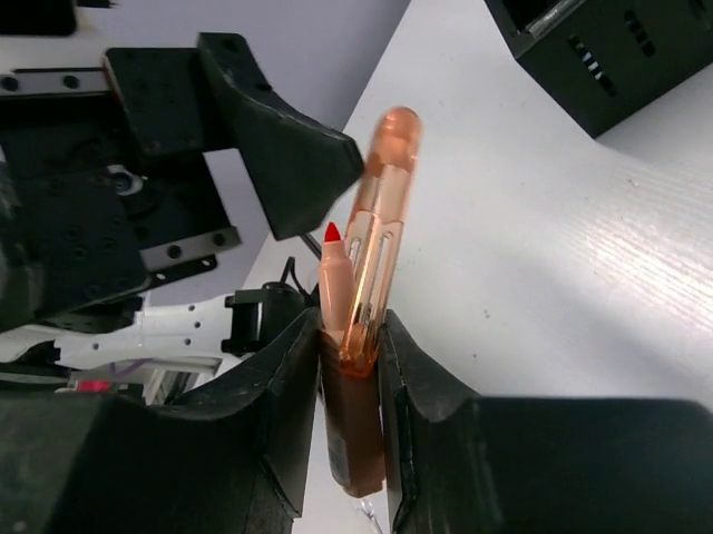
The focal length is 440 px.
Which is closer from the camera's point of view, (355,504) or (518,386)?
(518,386)

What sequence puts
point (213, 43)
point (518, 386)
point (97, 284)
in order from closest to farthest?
point (97, 284) → point (213, 43) → point (518, 386)

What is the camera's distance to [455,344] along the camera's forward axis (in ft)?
1.389

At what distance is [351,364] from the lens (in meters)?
0.122

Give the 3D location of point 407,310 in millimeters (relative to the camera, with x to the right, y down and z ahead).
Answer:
(45, 52, 482)

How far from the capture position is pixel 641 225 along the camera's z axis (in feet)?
1.064

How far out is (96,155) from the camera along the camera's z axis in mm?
181

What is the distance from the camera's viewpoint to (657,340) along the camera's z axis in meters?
0.298

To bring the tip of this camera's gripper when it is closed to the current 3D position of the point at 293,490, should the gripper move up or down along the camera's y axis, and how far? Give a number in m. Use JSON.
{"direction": "down", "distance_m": 0.033}

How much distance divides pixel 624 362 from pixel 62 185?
34.8cm

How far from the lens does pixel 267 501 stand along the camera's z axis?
7.7cm

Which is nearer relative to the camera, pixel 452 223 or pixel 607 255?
pixel 607 255

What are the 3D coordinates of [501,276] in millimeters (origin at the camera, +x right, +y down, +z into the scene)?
(125, 12, 403)

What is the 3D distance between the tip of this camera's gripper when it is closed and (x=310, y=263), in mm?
502

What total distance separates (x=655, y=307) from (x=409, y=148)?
0.264m

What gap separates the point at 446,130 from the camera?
50.5 centimetres

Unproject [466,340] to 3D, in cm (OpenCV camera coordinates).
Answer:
(9.5, 7.3, 41.5)

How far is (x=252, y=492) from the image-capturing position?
6.8cm

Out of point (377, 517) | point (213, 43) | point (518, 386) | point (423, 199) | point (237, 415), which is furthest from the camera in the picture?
point (423, 199)

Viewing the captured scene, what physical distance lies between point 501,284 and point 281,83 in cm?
44.9

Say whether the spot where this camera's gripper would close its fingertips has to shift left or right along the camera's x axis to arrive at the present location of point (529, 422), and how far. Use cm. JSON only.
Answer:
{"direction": "right", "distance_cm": 1.8}

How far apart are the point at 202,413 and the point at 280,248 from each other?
2.201 feet

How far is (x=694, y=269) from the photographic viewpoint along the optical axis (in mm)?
292

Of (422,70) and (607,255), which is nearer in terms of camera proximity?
(607,255)

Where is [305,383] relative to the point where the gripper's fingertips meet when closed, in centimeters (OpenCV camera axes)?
(-1.0, 1.3, -3.3)

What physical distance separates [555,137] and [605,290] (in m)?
0.151

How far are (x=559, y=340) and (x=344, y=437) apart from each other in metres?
0.279
